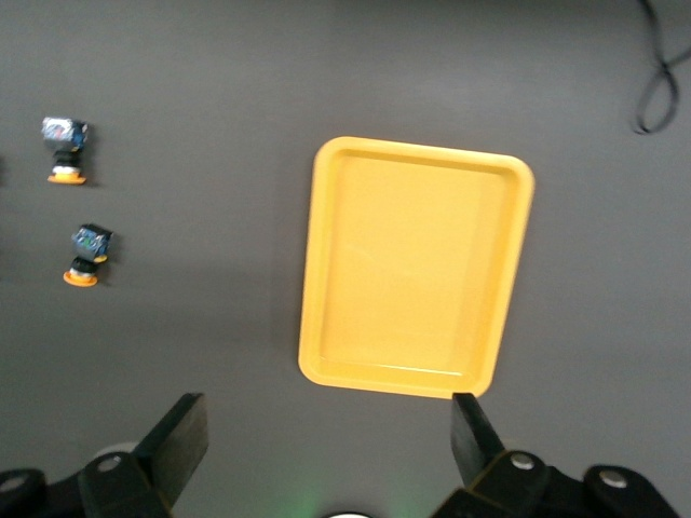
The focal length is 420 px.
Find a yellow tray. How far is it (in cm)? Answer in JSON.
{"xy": [418, 226], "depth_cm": 54.6}
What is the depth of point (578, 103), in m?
0.50
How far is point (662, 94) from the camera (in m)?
0.50
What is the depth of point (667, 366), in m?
0.59
